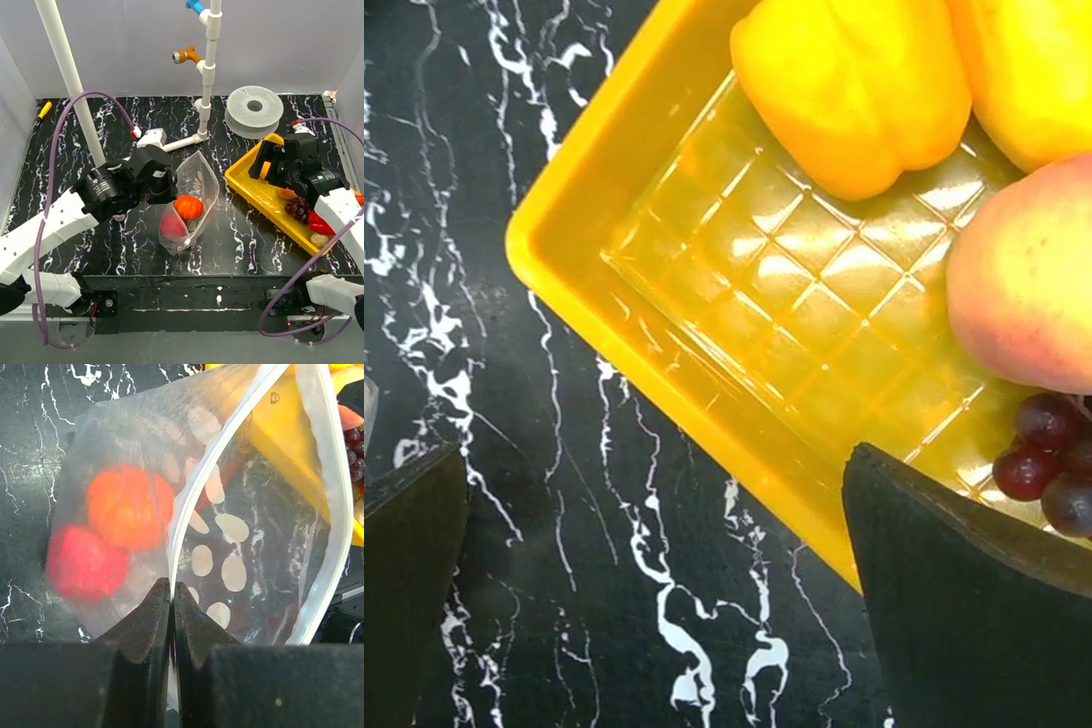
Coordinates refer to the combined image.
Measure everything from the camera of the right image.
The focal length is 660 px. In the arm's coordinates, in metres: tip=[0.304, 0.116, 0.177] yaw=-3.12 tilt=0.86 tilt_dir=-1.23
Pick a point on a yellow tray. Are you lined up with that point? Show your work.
Yellow tray: pixel (731, 290)
Going straight down, the gripper lands at: (763, 385)
Error right in the image ≈ -0.015 m
Error up in the image ≈ 0.043 m
Image right, in the arm's axes = (cos(yaw), sin(yaw)) = (cos(-3.12), sin(-3.12)) = (-1.000, -0.022)
Image up, in the arm's axes = (-sin(yaw), cos(yaw)) = (0.022, -1.000)
Move = error right * image right + error up * image up = -0.015 * (-1.000, -0.022) + 0.043 * (0.022, -1.000) = (0.016, -0.043) m
Target = tip + move = (0.304, 0.116) + (0.016, -0.043) = (0.320, 0.073) m
Length of the move = sqrt(0.016^2 + (-0.043)^2) = 0.046 m
Lined up (within 0.02 m)? 0.046 >= 0.02, so no
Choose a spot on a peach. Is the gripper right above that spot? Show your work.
Peach: pixel (1088, 275)
Going straight down, the gripper lands at: (763, 385)
Error right in the image ≈ 0.108 m
Error up in the image ≈ 0.041 m
Image right, in the arm's axes = (cos(yaw), sin(yaw)) = (cos(-3.12), sin(-3.12)) = (-1.000, -0.022)
Image up, in the arm's axes = (-sin(yaw), cos(yaw)) = (0.022, -1.000)
Move = error right * image right + error up * image up = 0.108 * (-1.000, -0.022) + 0.041 * (0.022, -1.000) = (-0.107, -0.043) m
Target = tip + move = (0.304, 0.116) + (-0.107, -0.043) = (0.197, 0.073) m
Length of the move = sqrt((-0.107)^2 + (-0.043)^2) = 0.115 m
Lined up (within 0.02 m)? 0.115 >= 0.02, so no
